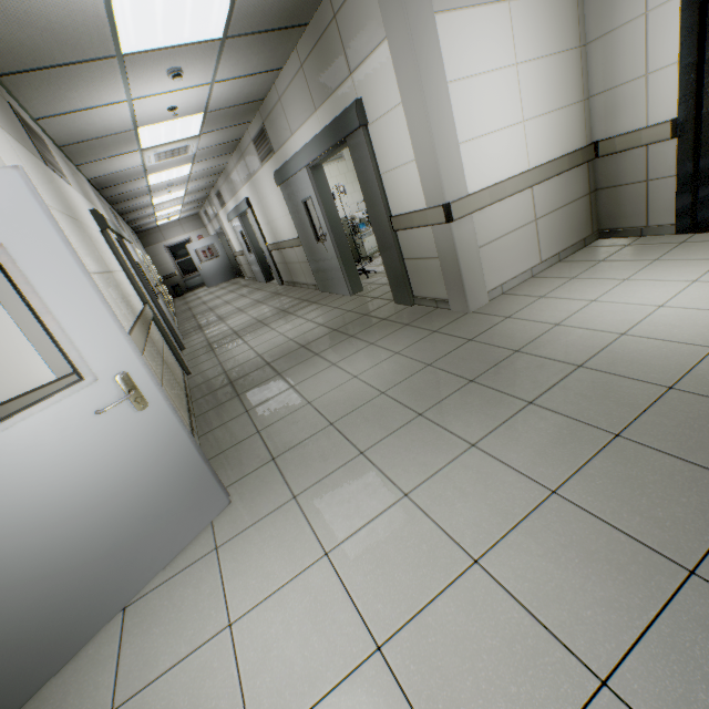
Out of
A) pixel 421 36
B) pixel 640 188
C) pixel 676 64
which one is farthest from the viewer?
pixel 640 188

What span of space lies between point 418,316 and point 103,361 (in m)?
3.25

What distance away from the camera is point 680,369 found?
2066mm

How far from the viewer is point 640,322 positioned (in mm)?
2617

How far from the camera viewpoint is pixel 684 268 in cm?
314

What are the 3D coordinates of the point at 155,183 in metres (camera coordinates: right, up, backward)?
(-4.72, 4.07, -8.42)

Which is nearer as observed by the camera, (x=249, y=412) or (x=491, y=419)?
(x=491, y=419)

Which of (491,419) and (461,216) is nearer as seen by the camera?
(491,419)

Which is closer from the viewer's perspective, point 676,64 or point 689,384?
point 689,384

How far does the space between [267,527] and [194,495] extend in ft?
1.58

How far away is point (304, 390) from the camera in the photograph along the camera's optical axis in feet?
11.4

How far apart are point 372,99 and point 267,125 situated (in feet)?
10.6

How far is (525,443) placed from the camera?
6.41ft

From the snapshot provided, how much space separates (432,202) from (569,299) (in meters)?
1.61

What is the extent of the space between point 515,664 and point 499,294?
348 centimetres

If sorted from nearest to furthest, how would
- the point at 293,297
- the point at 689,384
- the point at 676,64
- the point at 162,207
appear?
the point at 689,384, the point at 676,64, the point at 293,297, the point at 162,207

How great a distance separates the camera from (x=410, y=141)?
3.45 meters

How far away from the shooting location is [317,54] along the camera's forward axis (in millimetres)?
4043

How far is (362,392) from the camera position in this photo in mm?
3049

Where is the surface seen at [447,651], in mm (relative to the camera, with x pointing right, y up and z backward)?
(322, -1036, -1234)

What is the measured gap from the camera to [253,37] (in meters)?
3.74

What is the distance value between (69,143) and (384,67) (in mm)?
4244

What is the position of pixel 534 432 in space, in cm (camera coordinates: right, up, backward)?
(102, -44, -200)
